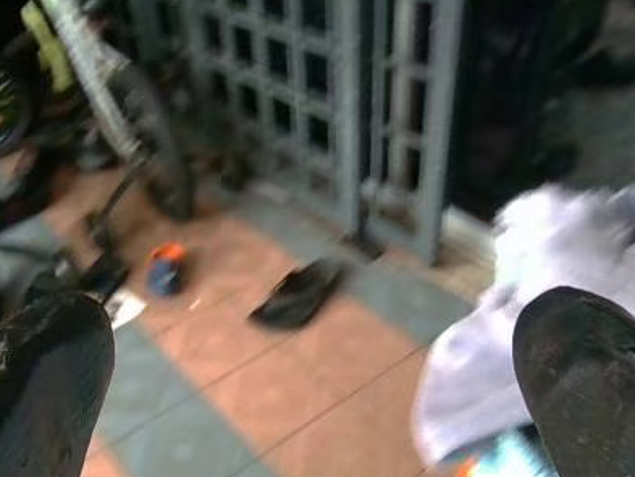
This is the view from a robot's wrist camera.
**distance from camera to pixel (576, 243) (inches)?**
13.1 in

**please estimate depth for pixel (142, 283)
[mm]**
1334 mm

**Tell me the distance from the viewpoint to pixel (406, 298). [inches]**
49.4 in

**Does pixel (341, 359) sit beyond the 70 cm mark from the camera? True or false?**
true

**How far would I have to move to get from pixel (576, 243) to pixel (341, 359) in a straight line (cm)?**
84.7 cm

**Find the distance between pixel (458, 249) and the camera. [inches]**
53.1 in

